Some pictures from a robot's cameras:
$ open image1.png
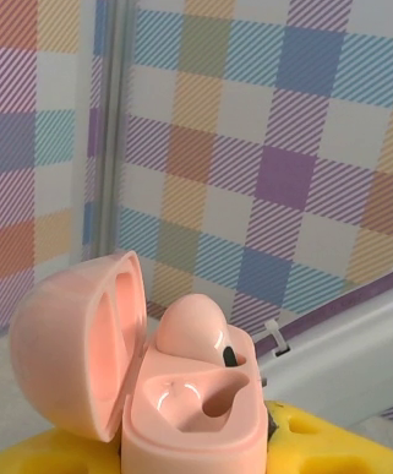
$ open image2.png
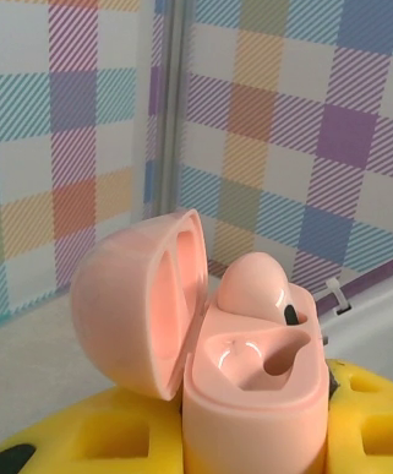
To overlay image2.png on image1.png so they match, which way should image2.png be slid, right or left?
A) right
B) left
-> B
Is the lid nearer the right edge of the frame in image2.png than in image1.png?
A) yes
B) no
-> A
